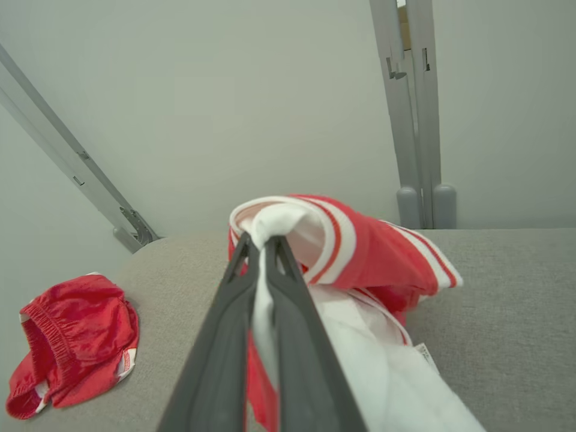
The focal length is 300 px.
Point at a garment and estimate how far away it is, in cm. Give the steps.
Pixel: (79, 320)
Endpoints: (47, 290), (84, 400)
Size in the image = √((84 − 47)² + (400 − 290)²) = 116 px
Physical size ≈ 15.1 cm
Depth = focal length × physical size ÷ size in the image = 300 × 15.1 ÷ 116 = 39.1 cm
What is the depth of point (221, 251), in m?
0.50
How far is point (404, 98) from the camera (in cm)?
50.4
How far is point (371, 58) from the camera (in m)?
0.48
